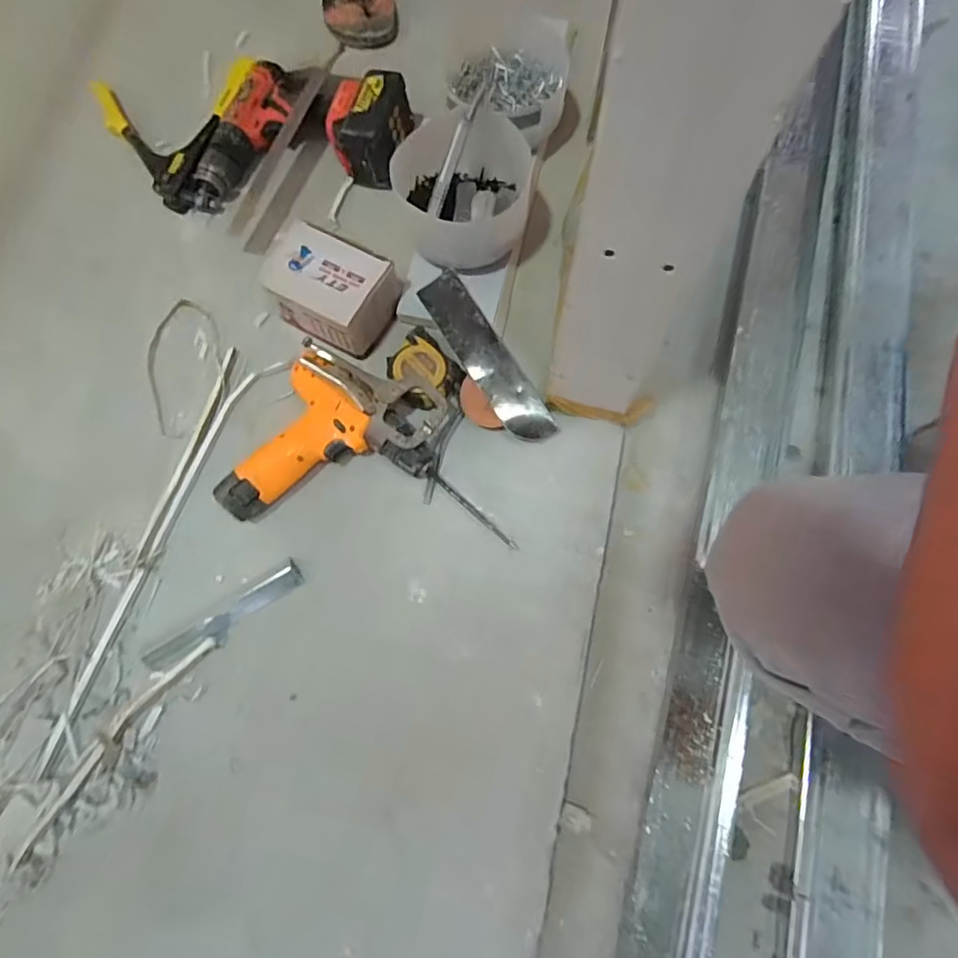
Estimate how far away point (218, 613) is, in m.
0.59
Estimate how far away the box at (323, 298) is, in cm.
64.7
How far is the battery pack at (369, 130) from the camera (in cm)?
71.2
